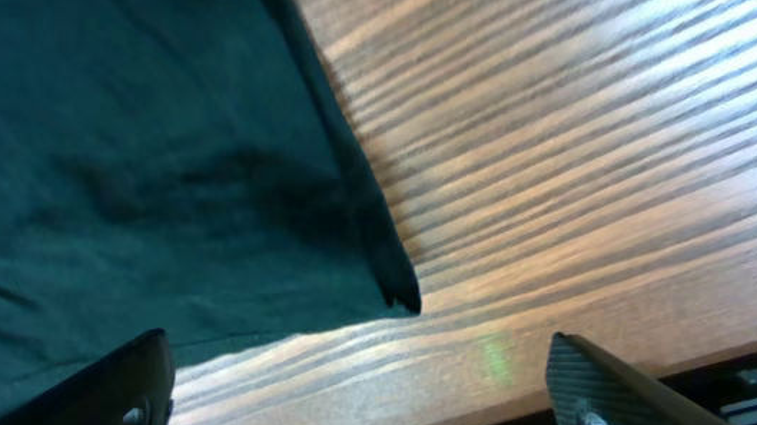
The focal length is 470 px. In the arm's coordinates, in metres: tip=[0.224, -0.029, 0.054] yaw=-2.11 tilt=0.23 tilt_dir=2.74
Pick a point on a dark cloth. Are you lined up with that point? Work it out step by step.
Dark cloth: pixel (150, 193)
Going straight down, the gripper lands at: (365, 167)
Gap right in the image ≈ -0.070 m
Gap up in the image ≈ -0.011 m
Image right, in the arm's axes = (cos(yaw), sin(yaw)) = (cos(-2.11), sin(-2.11)) = (-0.513, -0.858)
Image up, in the arm's axes = (-sin(yaw), cos(yaw)) = (0.858, -0.513)
Move = gap right × image right + gap up × image up = -0.070 × (-0.513, -0.858) + (-0.011) × (0.858, -0.513) = (0.026, 0.066) m
Target = tip + move = (0.224, -0.029) + (0.026, 0.066) = (0.250, 0.037) m
Length of the move = √(0.026² + 0.066²) = 0.071 m
Lined up (within 0.02 m)? 0.071 ≥ 0.02, so no
